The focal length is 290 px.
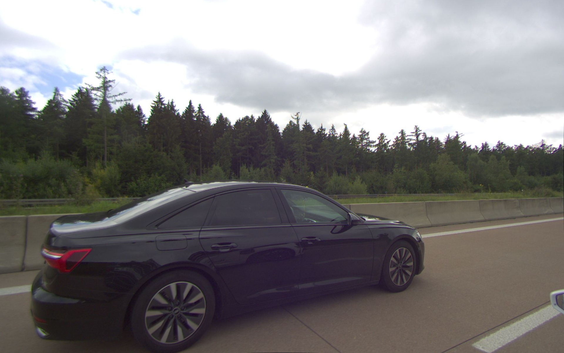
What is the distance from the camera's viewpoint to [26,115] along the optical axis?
260ft

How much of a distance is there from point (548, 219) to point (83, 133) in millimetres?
93390

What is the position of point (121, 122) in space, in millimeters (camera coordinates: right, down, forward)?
(-44638, -14672, 79231)

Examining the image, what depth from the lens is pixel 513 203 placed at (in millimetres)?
13434

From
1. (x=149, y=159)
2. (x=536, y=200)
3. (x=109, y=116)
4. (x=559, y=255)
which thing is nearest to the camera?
(x=559, y=255)

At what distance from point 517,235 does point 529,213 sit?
7348mm

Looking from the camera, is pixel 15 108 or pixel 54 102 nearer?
pixel 15 108

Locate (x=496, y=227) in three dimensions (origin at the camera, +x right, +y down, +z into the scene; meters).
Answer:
(6.92, 1.53, 9.42)

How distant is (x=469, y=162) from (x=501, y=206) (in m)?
78.5

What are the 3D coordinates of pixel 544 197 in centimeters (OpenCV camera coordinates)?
(1376, 95, 1529)

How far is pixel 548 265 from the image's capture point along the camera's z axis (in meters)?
5.25

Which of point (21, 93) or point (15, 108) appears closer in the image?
point (15, 108)

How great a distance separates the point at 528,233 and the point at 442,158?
232 ft

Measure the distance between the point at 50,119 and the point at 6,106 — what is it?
8665 mm

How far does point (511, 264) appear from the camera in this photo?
526cm

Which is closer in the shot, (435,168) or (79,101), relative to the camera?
(435,168)

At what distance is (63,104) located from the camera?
3093 inches

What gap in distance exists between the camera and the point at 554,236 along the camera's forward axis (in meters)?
8.05

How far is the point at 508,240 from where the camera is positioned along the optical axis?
23.9 feet

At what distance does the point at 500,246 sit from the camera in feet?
21.8

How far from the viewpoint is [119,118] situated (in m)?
79.6

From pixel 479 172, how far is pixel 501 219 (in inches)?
3153

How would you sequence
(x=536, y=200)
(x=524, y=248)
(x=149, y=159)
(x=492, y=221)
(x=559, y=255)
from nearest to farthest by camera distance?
(x=559, y=255) → (x=524, y=248) → (x=492, y=221) → (x=536, y=200) → (x=149, y=159)
